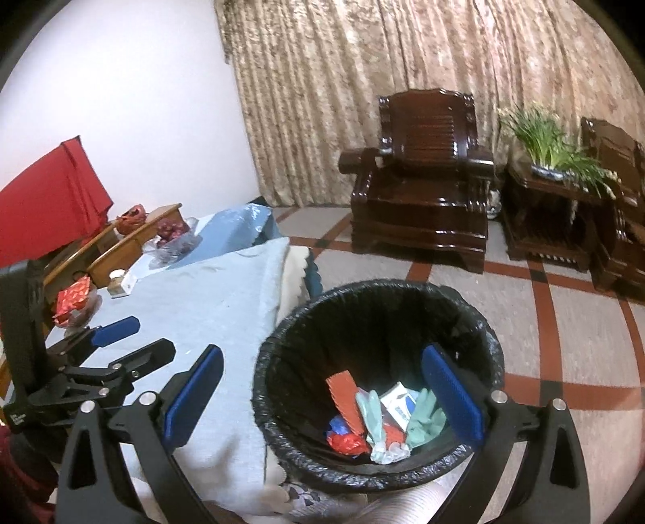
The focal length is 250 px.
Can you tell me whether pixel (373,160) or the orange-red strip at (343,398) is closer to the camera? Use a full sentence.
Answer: Depth-wise, of pixel (373,160) and the orange-red strip at (343,398), the nearer is the orange-red strip at (343,398).
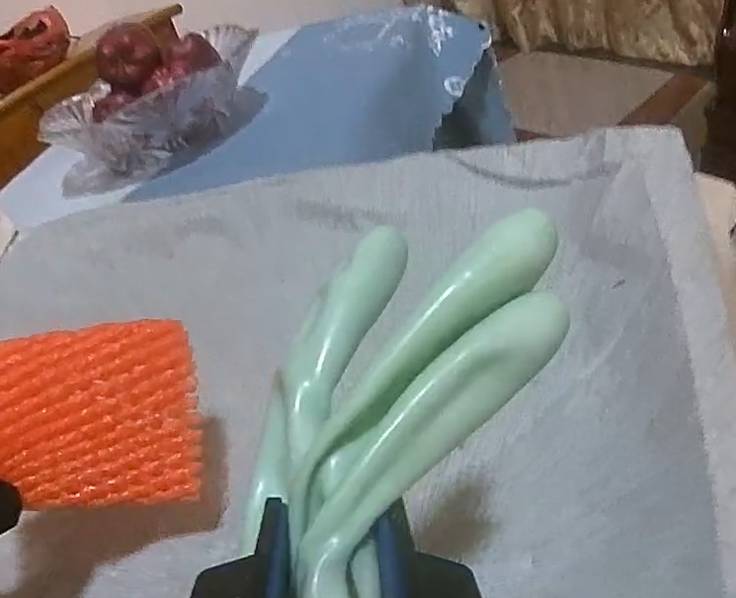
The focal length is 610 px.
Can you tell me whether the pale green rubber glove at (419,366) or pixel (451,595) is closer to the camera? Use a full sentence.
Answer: Depth-wise, of the pale green rubber glove at (419,366) and pixel (451,595), the nearer is pixel (451,595).
